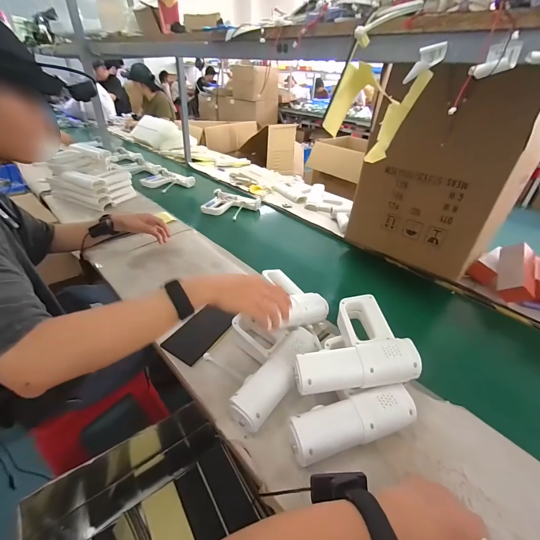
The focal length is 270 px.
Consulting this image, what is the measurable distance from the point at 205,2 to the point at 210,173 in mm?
850

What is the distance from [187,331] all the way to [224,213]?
0.692 m

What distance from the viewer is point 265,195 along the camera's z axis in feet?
4.342

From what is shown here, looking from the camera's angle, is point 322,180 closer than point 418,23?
No

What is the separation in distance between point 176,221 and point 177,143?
1.102m

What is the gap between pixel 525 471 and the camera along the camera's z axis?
0.411m

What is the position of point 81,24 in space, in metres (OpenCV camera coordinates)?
(-0.804, -1.044, 1.156)

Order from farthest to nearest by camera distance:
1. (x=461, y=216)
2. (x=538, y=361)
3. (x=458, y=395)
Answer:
(x=458, y=395), (x=538, y=361), (x=461, y=216)

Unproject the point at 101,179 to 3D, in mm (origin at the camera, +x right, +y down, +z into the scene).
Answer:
(-687, -369, 1111)

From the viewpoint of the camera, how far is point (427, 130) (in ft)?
2.250

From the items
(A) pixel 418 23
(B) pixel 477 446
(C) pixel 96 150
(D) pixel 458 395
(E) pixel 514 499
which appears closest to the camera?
(A) pixel 418 23

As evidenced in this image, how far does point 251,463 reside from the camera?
1.423ft

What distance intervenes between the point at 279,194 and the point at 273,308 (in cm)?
95.7

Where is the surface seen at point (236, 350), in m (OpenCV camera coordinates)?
(-0.072, 0.174, 0.591)

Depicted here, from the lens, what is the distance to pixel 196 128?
214.5 centimetres

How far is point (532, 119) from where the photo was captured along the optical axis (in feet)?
1.851

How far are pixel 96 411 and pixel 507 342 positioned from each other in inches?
50.71

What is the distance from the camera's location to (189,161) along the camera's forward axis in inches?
67.34

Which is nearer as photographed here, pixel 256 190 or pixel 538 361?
pixel 538 361

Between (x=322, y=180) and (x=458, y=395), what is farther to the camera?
(x=322, y=180)

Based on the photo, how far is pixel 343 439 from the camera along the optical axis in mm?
416

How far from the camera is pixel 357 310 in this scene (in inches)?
23.23

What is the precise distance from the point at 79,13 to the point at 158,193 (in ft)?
2.489
